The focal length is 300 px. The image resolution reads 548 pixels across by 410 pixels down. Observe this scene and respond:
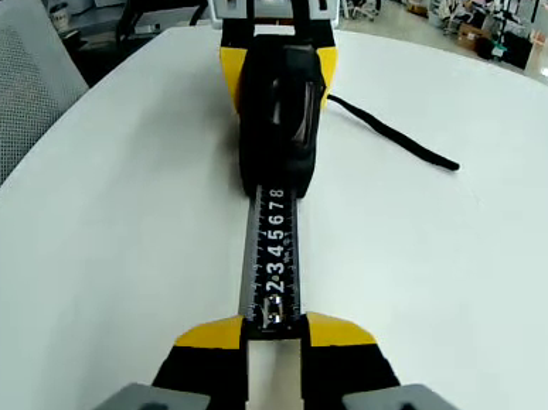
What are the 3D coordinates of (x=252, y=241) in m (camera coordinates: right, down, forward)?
(-0.010, 0.018, 0.146)

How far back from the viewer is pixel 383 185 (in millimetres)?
197

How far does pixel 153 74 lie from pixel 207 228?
0.805 feet

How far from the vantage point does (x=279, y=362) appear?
12.0cm

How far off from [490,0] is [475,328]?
5.601m

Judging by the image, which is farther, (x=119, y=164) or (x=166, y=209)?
(x=119, y=164)

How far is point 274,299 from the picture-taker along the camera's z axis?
12.9cm

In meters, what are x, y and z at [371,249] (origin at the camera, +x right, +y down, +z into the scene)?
(0.055, 0.026, 0.162)

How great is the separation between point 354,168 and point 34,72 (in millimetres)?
343

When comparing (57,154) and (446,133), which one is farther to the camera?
(446,133)

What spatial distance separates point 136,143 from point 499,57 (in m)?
4.853

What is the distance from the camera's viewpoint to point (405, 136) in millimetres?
228

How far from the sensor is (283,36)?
0.157m

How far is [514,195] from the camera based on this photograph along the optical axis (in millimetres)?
196

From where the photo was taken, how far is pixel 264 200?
0.165 m

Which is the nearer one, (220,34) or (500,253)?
(500,253)

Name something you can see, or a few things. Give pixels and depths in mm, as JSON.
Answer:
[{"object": "blade", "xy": [274, 258], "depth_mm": 141}, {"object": "case", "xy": [281, 119], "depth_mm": 148}]

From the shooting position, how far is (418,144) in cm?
22.2
